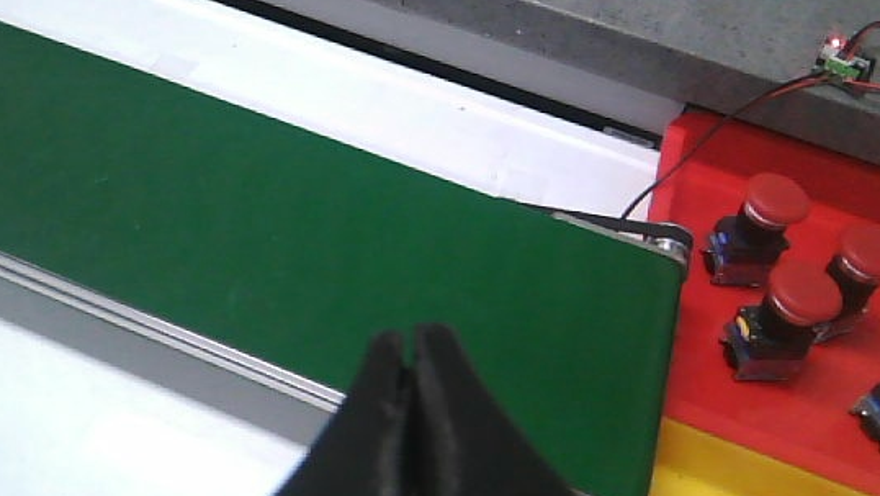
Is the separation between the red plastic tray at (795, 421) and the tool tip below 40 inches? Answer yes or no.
Yes.

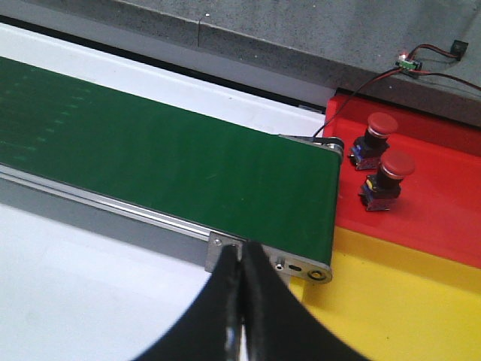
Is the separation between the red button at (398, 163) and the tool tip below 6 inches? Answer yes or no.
No.

